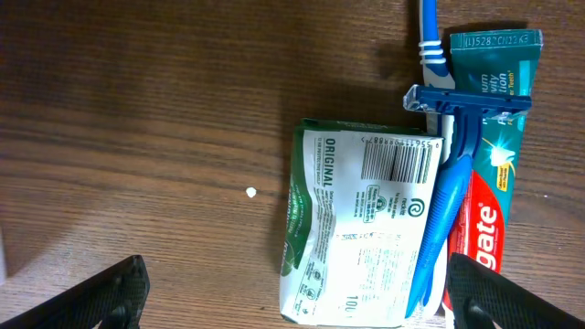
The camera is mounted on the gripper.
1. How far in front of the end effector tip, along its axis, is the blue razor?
3.6 cm.
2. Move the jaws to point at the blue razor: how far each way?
Right 6.7 cm / up 4.5 cm.
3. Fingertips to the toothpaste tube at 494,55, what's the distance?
11.6 cm.
